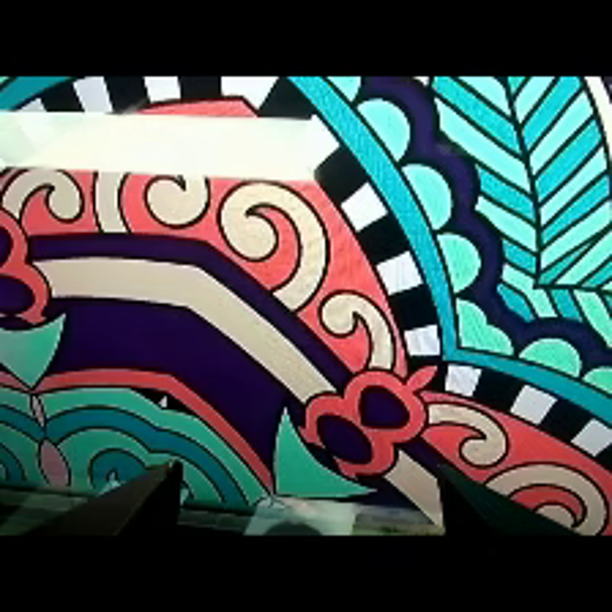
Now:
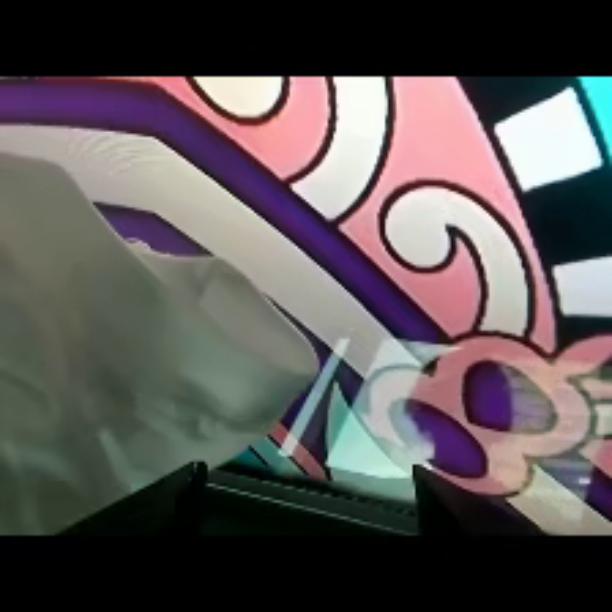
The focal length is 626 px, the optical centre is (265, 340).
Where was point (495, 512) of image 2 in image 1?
on the gripper
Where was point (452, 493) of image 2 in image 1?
on the gripper
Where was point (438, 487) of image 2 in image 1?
on the gripper
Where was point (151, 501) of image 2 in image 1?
on the gripper
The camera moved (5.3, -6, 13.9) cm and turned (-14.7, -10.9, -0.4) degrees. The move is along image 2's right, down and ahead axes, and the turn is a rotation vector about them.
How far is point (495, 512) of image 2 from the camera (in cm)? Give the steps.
Same point in image 1: it moves with the camera, so can't triangulate
Estimated depth ≈ 15.1 cm
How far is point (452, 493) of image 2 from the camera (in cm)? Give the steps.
Same point in image 1: it moves with the camera, so can't triangulate
Estimated depth ≈ 16.6 cm
